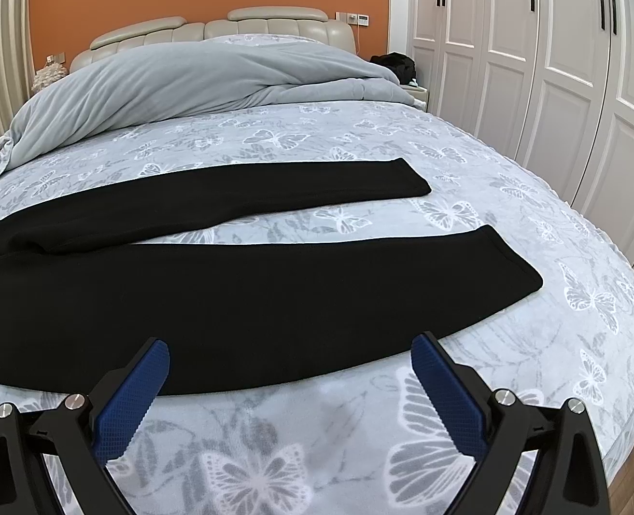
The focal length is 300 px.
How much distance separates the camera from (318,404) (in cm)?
20.0

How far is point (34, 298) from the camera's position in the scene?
0.736 ft

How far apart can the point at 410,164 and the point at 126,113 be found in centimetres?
84.3

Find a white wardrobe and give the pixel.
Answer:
(556,57)

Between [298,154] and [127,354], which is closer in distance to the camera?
[127,354]

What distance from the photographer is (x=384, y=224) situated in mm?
377

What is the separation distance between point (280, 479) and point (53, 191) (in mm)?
683

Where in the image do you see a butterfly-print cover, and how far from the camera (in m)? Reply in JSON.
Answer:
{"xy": [256, 472], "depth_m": 0.156}

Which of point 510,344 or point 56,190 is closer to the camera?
point 510,344

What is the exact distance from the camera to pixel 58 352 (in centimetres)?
18.8

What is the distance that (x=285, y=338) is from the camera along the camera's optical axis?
23.7 centimetres

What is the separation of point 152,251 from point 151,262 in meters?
0.019

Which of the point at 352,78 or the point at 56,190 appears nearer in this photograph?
the point at 56,190

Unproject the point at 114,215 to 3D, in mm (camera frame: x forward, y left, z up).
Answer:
(340, 279, 58)

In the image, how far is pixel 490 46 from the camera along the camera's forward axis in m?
1.100

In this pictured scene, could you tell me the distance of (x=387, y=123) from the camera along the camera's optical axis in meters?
0.787

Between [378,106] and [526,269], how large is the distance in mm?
849

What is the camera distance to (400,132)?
71.9 cm

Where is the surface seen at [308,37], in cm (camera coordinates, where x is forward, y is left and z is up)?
(141.8, 1.5, 130.3)
